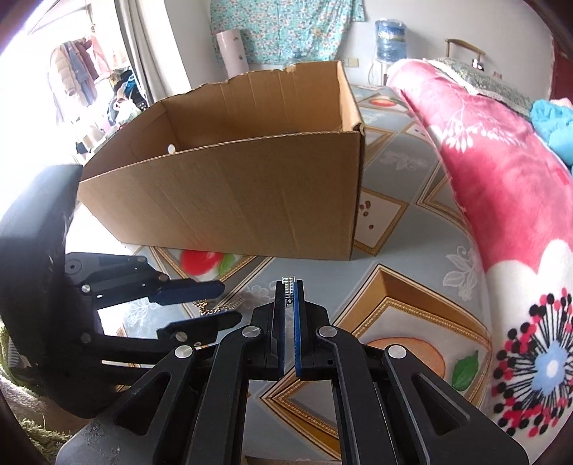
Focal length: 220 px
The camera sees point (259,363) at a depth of 6.7 cm.
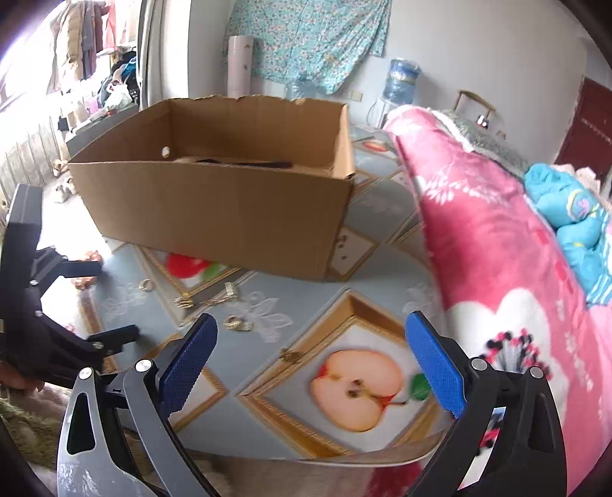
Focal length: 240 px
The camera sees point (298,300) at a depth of 20.3 cm.
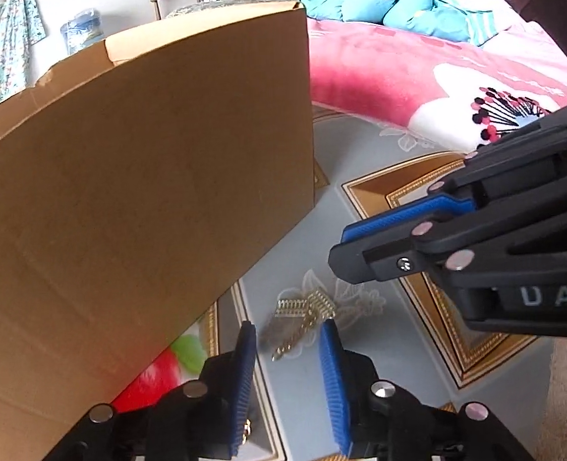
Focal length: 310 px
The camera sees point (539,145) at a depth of 7.7 cm.
